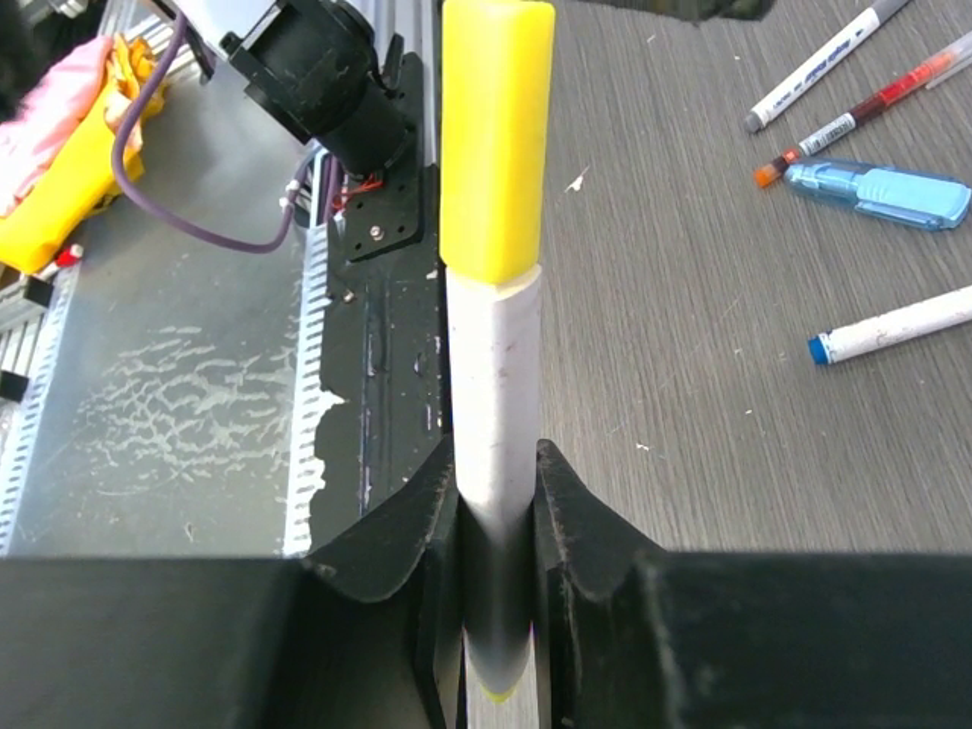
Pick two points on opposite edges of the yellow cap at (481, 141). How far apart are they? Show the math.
Real size ≈ 1.2 cm
Opposite edges: (442, 141), (546, 143)
Apparent size = √((546 − 442)² + (143 − 141)²) = 104 px
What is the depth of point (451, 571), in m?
0.095
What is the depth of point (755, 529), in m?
0.314
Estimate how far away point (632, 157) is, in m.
0.429
